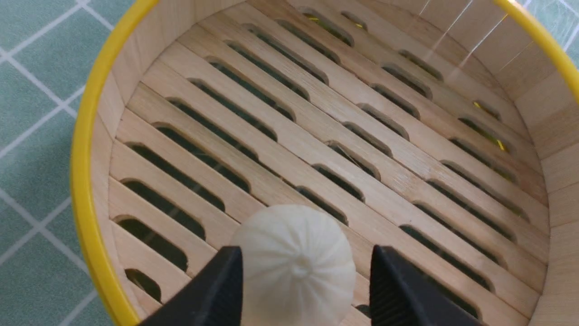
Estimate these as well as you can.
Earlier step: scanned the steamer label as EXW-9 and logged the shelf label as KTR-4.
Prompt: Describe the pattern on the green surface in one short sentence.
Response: It has a grid of pale lines that divides it into tiles.

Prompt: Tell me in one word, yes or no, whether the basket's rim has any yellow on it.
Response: Yes

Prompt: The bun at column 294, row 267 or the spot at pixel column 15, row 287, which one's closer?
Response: bun at column 294, row 267

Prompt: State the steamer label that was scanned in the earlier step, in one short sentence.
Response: The steamer label was EXW-9.

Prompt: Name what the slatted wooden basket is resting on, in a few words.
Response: A green tiled surface

